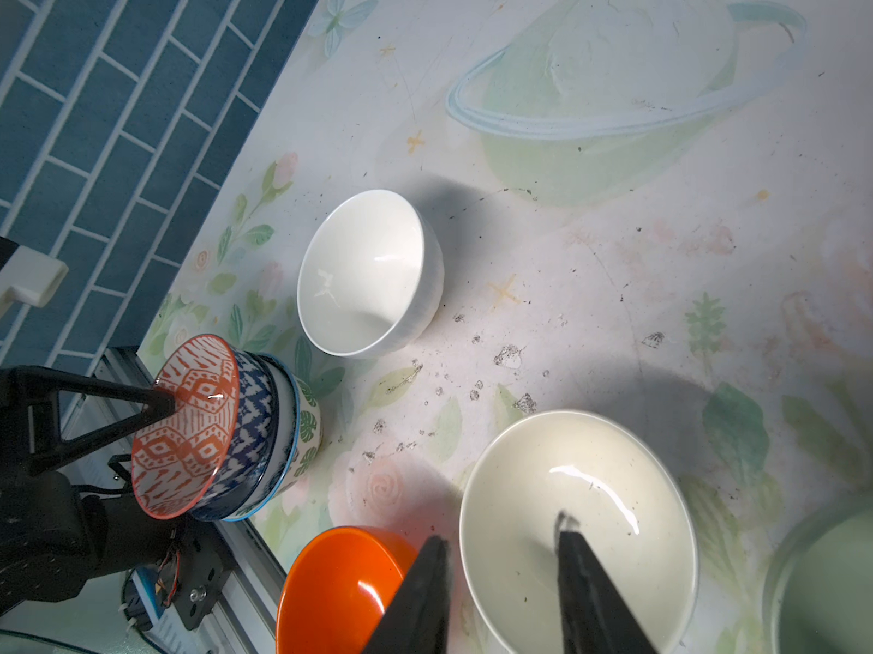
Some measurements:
Measured sideways from the fingers, the position of the white bowl near (370, 271) is 10.6 cm to the left.
Measured from the camera, the white bowl near (370, 271) is 31.5 cm away.
